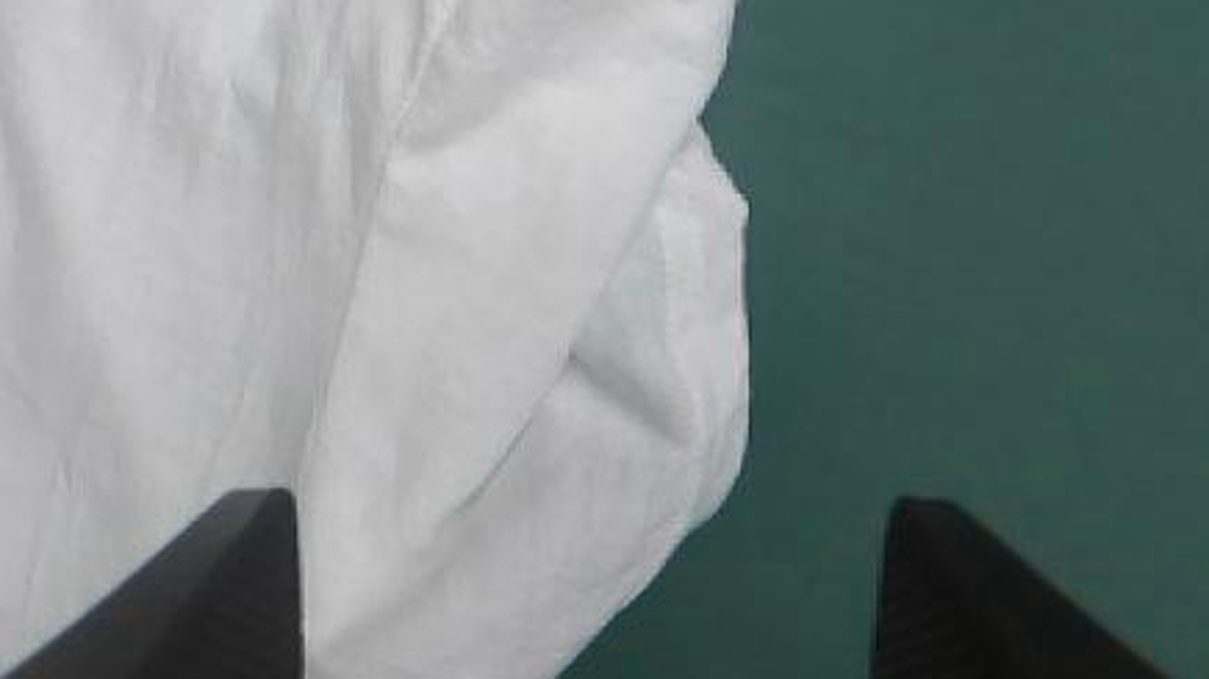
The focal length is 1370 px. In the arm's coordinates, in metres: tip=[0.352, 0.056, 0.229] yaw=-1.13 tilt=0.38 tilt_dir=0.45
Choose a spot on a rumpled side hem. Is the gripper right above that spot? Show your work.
Rumpled side hem: pixel (578, 245)
Where the gripper would land: (582, 420)
Error right in the picture ≈ -0.002 m
Error up in the picture ≈ 0.032 m
Picture right, in the arm's axes = (cos(yaw), sin(yaw)) = (cos(-1.13), sin(-1.13)) = (0.427, -0.904)
Picture up, in the arm's axes = (-sin(yaw), cos(yaw)) = (0.904, 0.427)
Move = error right × picture right + error up × picture up = -0.002 × (0.427, -0.904) + 0.032 × (0.904, 0.427) = (0.028, 0.015) m
Target = tip + move = (0.352, 0.056) + (0.028, 0.015) = (0.380, 0.071) m
Distance to move = √(0.028² + 0.015²) = 0.032 m
Lined up (within 0.02 m)? 0.032 ≥ 0.02, so no
